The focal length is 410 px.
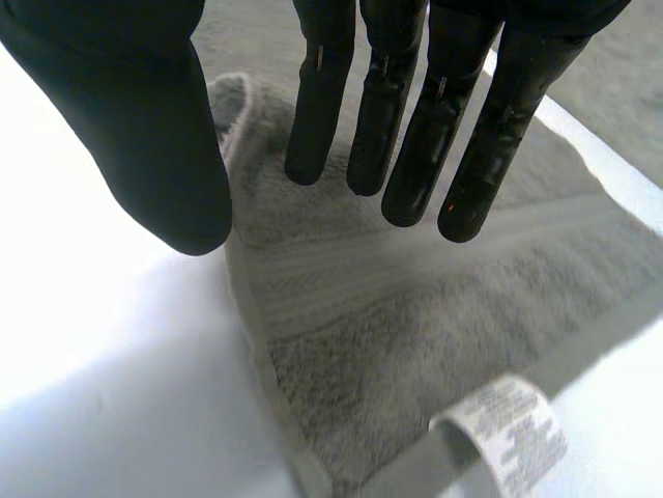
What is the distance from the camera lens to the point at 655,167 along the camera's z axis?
1.703 feet

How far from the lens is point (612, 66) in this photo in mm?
524

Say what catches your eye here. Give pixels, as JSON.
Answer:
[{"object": "white label", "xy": [502, 425]}, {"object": "towel", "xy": [414, 312]}]

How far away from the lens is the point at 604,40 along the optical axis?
523mm

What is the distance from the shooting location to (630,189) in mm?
491

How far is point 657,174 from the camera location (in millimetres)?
519
